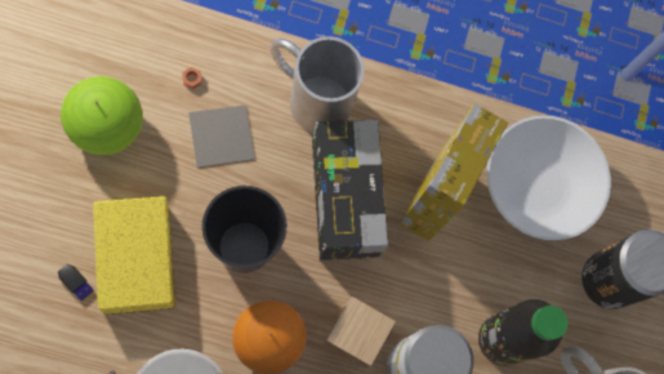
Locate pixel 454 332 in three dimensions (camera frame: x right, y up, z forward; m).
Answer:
(0.114, -0.135, 0.903)

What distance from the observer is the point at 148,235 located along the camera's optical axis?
98.3cm

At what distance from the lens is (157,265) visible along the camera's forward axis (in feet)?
3.205

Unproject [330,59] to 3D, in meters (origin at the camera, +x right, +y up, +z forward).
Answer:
(-0.001, 0.133, 1.026)

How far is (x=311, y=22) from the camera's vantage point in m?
2.023

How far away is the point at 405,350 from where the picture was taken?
901 millimetres

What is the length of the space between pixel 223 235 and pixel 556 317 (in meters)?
0.358

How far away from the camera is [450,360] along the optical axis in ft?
2.939

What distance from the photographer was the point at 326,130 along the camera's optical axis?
0.992 m

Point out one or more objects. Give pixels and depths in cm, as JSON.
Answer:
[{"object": "sponge", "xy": [133, 255], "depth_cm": 97.7}, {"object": "bowl", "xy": [548, 178], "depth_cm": 107.3}, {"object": "can", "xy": [632, 270], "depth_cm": 93.3}]

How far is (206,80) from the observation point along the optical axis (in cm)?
106.8

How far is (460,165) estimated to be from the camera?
88.5 cm
